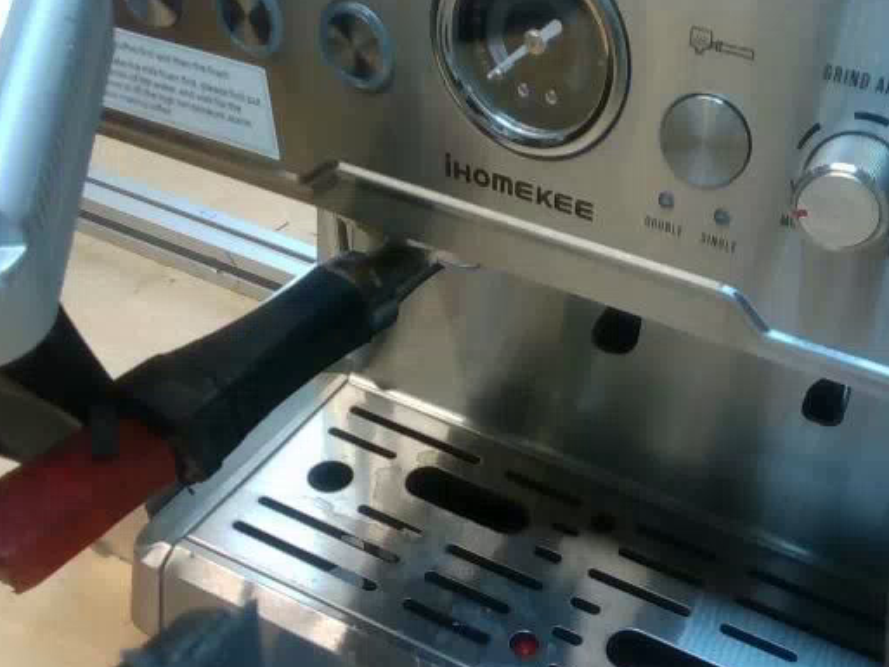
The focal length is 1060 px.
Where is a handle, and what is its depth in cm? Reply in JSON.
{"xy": [56, 503], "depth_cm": 24.5}
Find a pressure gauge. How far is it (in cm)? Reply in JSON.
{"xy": [532, 52], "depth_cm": 22.7}
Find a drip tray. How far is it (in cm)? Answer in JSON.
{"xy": [579, 645], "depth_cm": 38.7}
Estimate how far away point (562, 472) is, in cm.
45.4
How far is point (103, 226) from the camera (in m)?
0.661
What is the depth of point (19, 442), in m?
0.257
